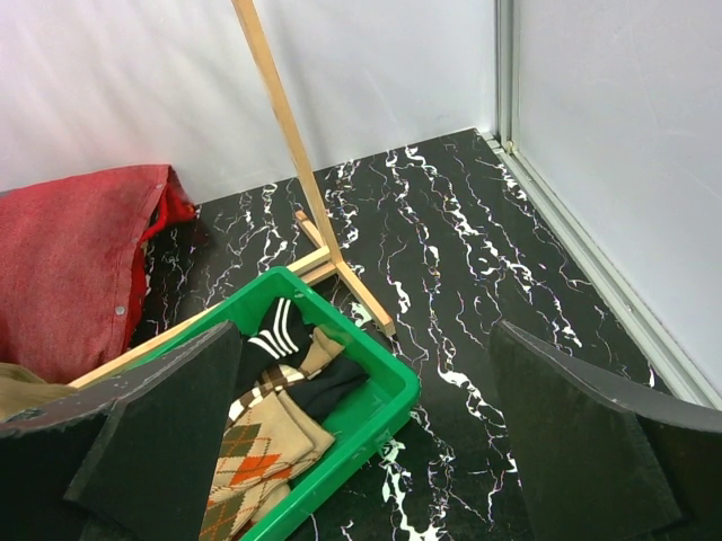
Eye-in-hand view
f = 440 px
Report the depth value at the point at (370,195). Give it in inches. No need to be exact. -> 27 inches
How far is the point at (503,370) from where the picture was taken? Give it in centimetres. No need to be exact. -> 13 centimetres
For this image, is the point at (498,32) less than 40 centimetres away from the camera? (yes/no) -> no
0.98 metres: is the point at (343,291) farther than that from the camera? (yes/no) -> no
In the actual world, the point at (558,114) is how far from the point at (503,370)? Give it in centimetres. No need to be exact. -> 55 centimetres
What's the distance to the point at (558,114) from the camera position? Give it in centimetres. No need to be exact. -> 58 centimetres
